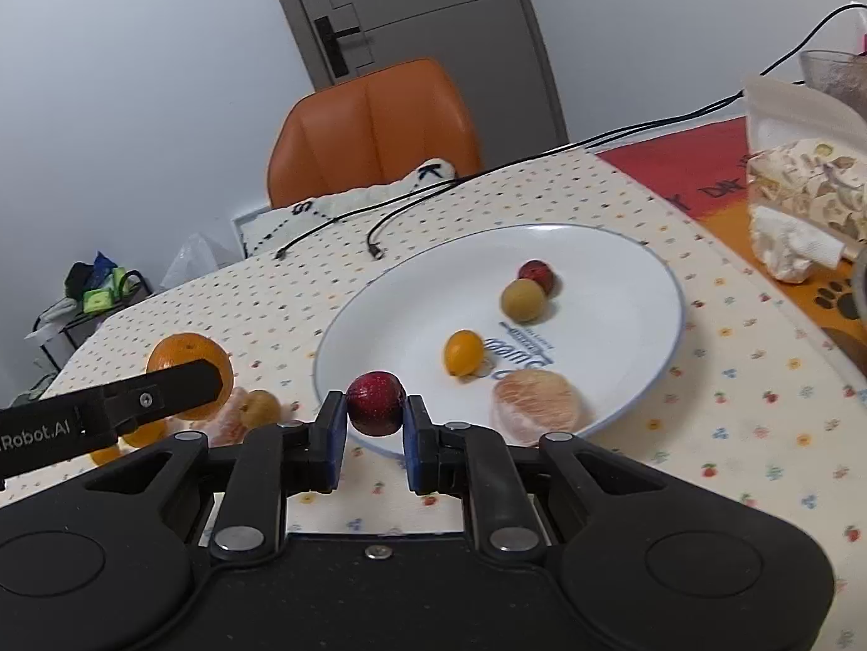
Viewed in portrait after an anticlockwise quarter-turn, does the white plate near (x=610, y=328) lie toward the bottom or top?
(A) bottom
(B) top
(B)
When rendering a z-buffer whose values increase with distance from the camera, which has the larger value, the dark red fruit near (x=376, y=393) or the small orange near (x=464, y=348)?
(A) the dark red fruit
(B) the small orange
(B)
